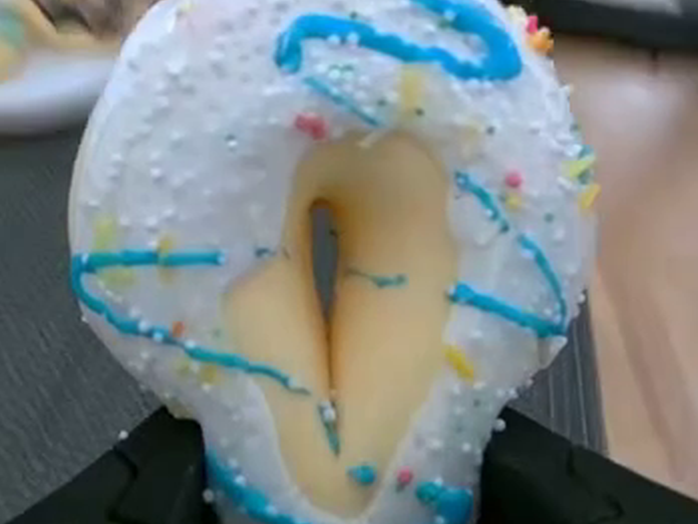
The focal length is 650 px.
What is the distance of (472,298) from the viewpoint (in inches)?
3.09

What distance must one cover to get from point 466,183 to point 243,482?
1.70 inches

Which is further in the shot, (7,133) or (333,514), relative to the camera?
(7,133)

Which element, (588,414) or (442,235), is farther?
(588,414)

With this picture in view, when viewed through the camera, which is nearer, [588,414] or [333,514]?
[333,514]

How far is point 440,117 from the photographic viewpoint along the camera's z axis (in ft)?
0.254

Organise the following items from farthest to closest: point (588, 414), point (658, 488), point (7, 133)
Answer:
point (7, 133), point (588, 414), point (658, 488)

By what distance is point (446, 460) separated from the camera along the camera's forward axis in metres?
0.077

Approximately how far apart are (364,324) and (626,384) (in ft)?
0.925

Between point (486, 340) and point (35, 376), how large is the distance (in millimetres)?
237

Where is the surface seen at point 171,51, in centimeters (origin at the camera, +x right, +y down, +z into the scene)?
(-2.1, -2.5, 7.4)

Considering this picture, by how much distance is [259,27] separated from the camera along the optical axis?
0.075m

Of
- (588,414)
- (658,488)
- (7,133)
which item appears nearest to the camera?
(658,488)

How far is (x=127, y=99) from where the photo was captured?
7.5 centimetres

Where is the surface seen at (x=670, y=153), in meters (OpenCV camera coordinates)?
(0.221, -0.075, 0.489)

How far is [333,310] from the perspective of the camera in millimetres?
85

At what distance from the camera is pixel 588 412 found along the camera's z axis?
0.310 m

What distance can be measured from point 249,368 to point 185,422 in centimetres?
1.2

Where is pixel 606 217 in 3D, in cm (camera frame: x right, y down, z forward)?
(15.4, -2.6, 42.0)

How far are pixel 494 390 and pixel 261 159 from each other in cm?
3.9

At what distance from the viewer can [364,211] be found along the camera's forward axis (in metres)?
0.082

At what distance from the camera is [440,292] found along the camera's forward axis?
0.079m
